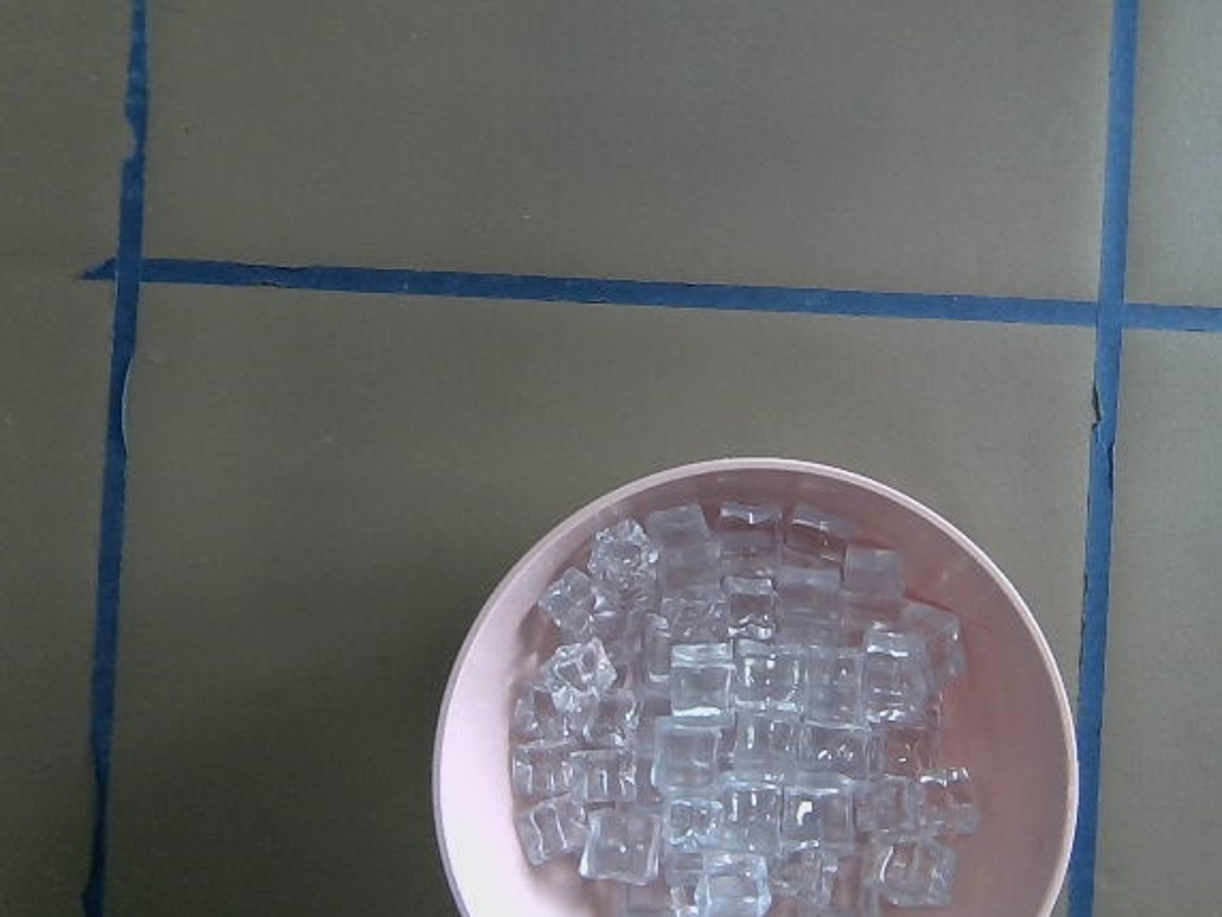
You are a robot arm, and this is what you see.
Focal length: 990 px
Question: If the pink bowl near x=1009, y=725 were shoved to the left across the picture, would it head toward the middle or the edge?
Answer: the middle

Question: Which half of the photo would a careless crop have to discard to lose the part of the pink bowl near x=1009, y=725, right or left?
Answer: right

